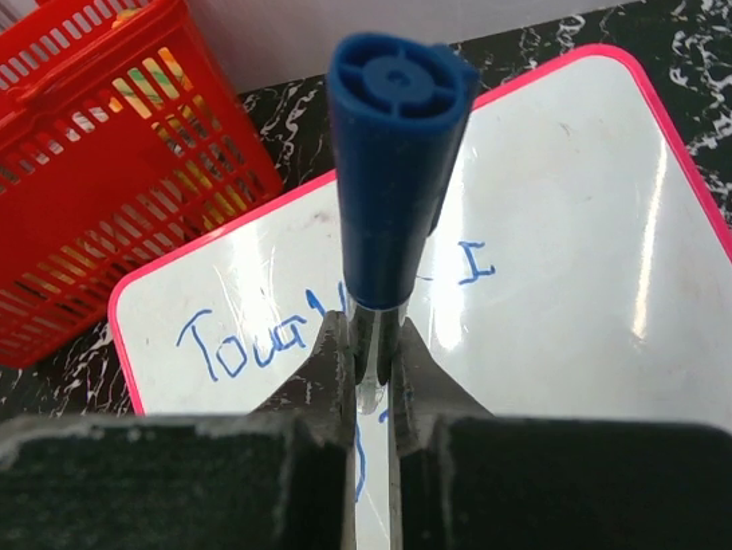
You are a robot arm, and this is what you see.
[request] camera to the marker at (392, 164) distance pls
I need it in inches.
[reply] 2 in
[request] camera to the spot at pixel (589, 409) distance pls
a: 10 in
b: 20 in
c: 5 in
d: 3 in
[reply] a
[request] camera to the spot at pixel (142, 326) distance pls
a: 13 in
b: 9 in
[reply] a
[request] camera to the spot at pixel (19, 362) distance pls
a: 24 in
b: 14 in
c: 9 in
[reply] a
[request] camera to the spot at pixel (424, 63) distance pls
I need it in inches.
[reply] 2 in
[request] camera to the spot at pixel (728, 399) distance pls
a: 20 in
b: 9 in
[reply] b
